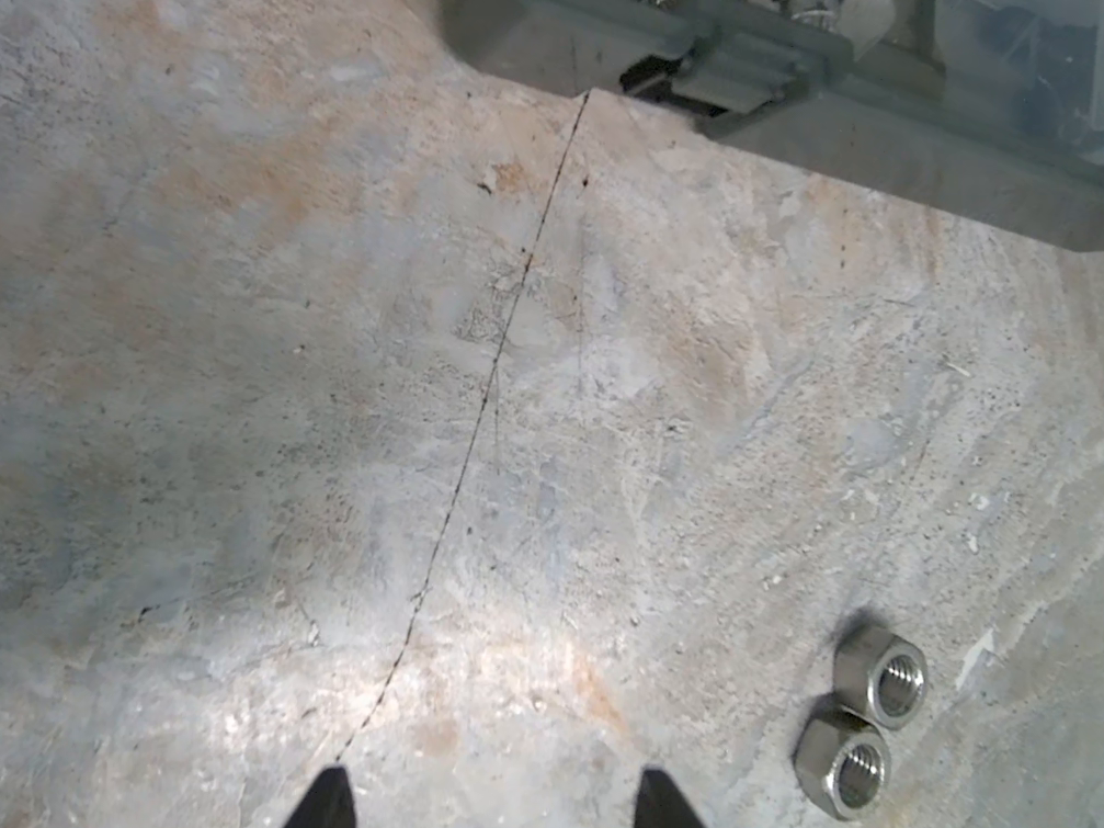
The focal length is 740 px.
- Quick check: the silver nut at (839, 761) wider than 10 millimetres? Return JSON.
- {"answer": true}
